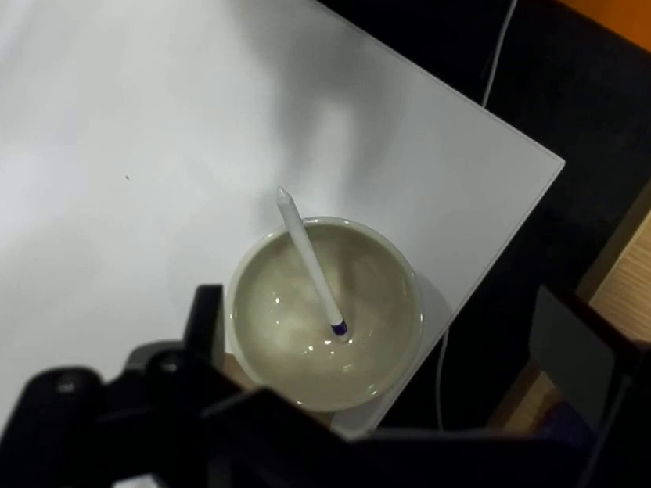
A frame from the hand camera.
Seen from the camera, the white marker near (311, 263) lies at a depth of 0.403 m.
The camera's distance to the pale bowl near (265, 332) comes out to 0.426 m.
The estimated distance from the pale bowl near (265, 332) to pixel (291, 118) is 0.162 m.
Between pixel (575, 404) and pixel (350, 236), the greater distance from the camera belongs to pixel (350, 236).
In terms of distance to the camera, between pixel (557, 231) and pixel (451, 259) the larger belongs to pixel (557, 231).
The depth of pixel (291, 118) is 0.431 m.
